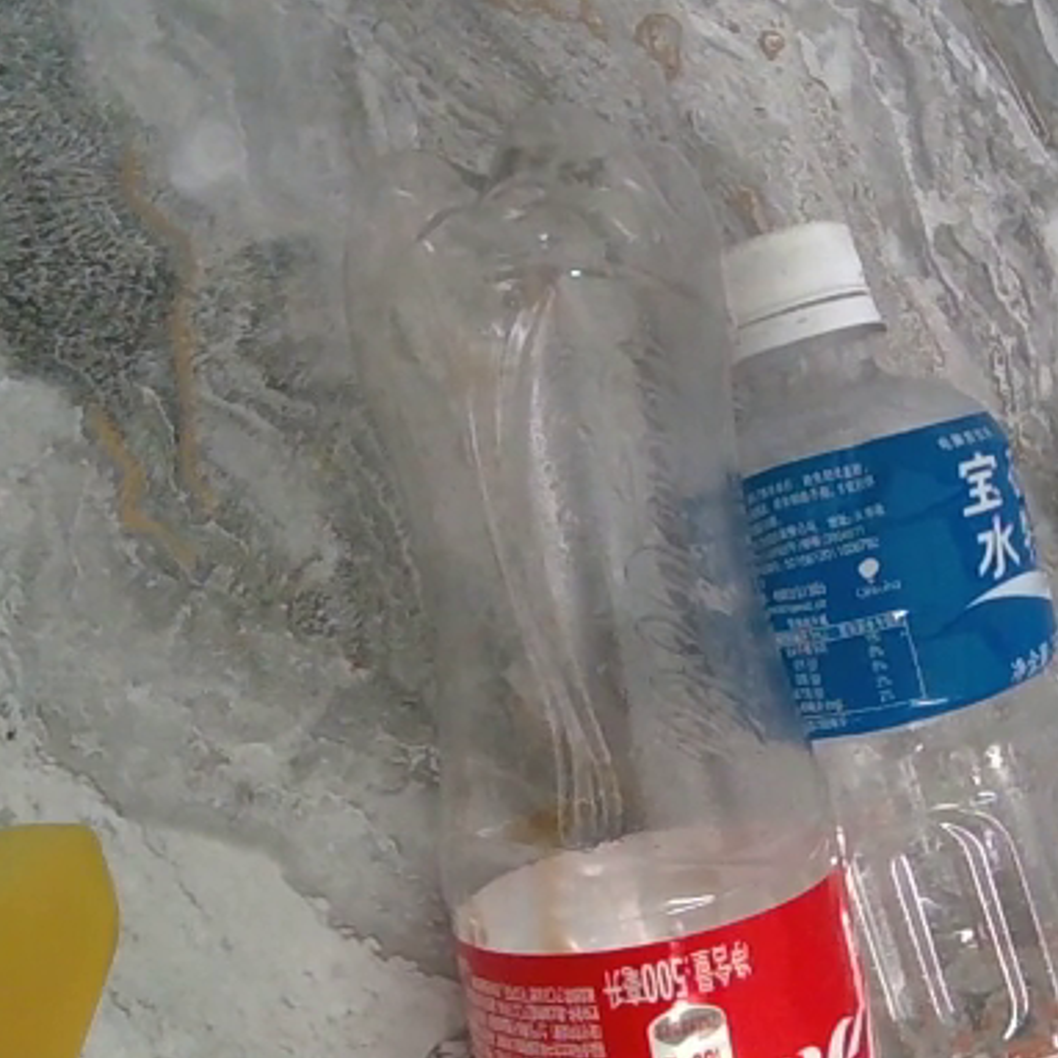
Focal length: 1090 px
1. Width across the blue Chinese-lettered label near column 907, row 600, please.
Around 4.8 centimeters across.
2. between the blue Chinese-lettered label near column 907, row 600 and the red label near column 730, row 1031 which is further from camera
The blue Chinese-lettered label.
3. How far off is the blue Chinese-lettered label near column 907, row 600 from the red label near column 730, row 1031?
The distance is about 7.2 centimeters.
